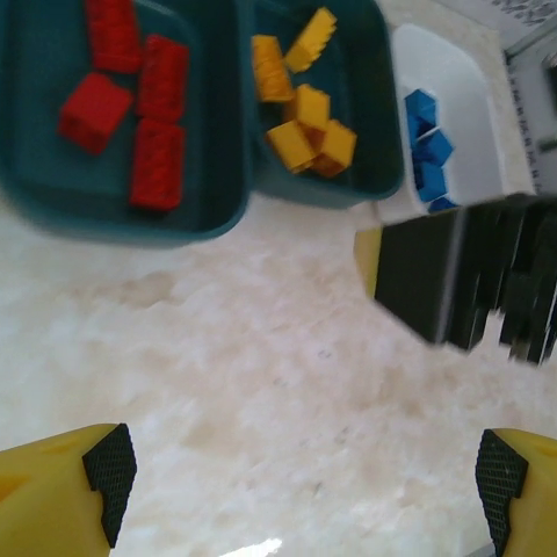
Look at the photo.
For the fingers to point straight at the yellow brick near (x=290, y=144), how much horizontal and vertical travel is needed? [centimetres]
1.4 to the left, 0.5 up
Tool tip moves 60 cm along its heading. Still short of the yellow brick near (x=290, y=144) afterwards?
Nope
